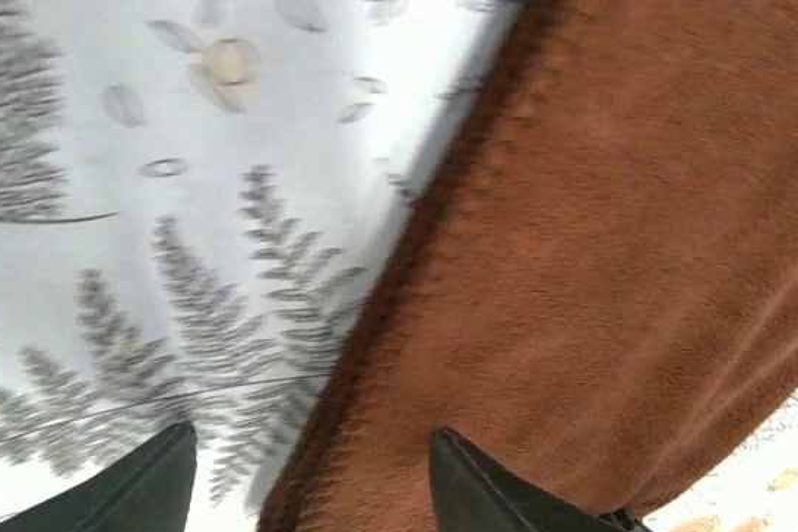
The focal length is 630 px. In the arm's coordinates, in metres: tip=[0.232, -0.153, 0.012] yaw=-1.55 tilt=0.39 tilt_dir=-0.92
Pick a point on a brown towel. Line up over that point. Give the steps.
Brown towel: pixel (677, 208)
Going straight down, the gripper lands at: (298, 412)
Gap right in the image ≈ 0.092 m
Gap up in the image ≈ 0.045 m
Image right, in the arm's axes = (cos(yaw), sin(yaw)) = (cos(-1.55), sin(-1.55)) = (0.021, -1.000)
Image up, in the arm's axes = (-sin(yaw), cos(yaw)) = (1.000, 0.021)
Move = gap right × image right + gap up × image up = 0.092 × (0.021, -1.000) + 0.045 × (1.000, 0.021) = (0.047, -0.091) m
New position = tip + move = (0.232, -0.153) + (0.047, -0.091) = (0.279, -0.244) m
Length of the move = √(0.047² + (-0.091)²) = 0.102 m
Already lined up (within 0.02 m)? 0.102 ≥ 0.02, so no
